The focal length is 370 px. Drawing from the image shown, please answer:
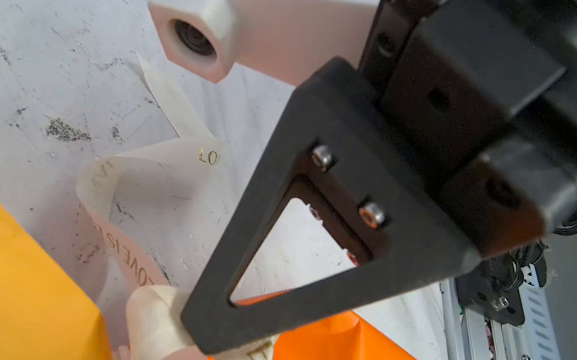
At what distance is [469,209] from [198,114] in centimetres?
24.2

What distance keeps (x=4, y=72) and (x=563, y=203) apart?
29.6 centimetres

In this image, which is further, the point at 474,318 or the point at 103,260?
the point at 474,318

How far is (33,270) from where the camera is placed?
0.100m

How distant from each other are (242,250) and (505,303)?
0.331 m

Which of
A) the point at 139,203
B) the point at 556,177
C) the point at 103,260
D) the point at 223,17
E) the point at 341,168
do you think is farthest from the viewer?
the point at 139,203

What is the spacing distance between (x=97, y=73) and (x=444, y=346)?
0.337 meters

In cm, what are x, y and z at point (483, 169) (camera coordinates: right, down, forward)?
(4.1, -0.1, 8.9)

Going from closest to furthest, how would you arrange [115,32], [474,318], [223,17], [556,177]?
1. [556,177]
2. [223,17]
3. [115,32]
4. [474,318]

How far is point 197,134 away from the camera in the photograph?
0.290 meters

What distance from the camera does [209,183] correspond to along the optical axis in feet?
0.894

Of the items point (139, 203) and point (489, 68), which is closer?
point (489, 68)

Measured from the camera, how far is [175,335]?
0.363 ft

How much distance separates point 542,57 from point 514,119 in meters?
0.012

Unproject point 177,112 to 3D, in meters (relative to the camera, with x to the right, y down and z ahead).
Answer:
(-0.090, -0.050, 0.291)

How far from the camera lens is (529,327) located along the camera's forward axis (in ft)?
1.238

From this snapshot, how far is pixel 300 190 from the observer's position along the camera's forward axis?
0.442 feet

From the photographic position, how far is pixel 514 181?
8.6cm

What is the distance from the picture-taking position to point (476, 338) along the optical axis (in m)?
0.337

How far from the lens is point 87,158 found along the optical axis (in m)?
0.232

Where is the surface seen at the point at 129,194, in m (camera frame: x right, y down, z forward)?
(-0.106, 0.009, 0.233)

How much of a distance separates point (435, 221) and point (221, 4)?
0.327 feet
